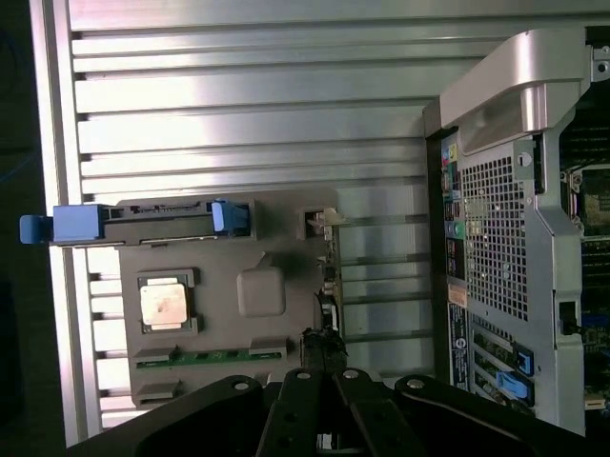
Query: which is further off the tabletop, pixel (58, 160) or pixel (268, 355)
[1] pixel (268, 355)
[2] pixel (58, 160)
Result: 1
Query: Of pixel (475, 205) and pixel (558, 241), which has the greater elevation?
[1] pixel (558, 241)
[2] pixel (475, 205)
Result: 1
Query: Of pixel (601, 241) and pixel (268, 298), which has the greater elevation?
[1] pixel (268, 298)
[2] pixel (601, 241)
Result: 1
